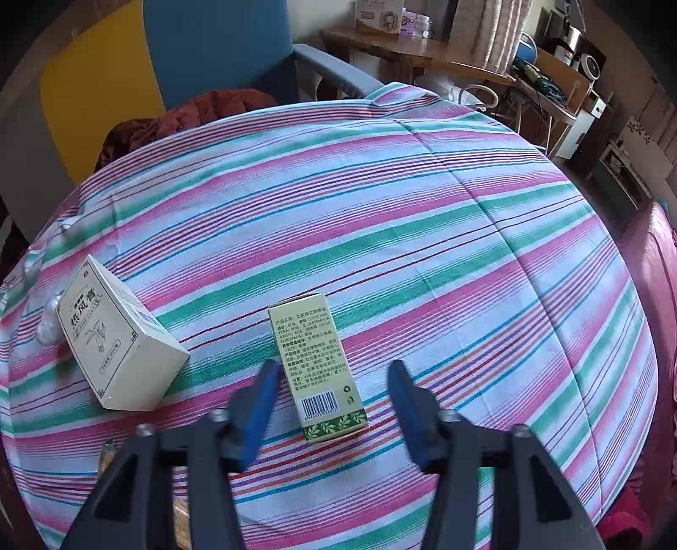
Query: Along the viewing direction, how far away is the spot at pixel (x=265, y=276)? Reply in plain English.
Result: In camera coordinates, the spot at pixel (x=265, y=276) has a depth of 6.8 in.
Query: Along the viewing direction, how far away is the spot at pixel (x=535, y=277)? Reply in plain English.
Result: In camera coordinates, the spot at pixel (x=535, y=277) has a depth of 6.9 in.
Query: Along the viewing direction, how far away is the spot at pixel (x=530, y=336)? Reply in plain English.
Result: In camera coordinates, the spot at pixel (x=530, y=336) has a depth of 6.1 in.
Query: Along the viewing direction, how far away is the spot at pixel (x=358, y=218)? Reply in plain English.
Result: In camera coordinates, the spot at pixel (x=358, y=218) has a depth of 7.6 in.
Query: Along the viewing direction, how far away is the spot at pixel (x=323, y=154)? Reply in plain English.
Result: In camera coordinates, the spot at pixel (x=323, y=154) has a depth of 8.9 in.
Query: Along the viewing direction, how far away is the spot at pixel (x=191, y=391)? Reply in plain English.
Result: In camera coordinates, the spot at pixel (x=191, y=391) has a depth of 5.5 in.
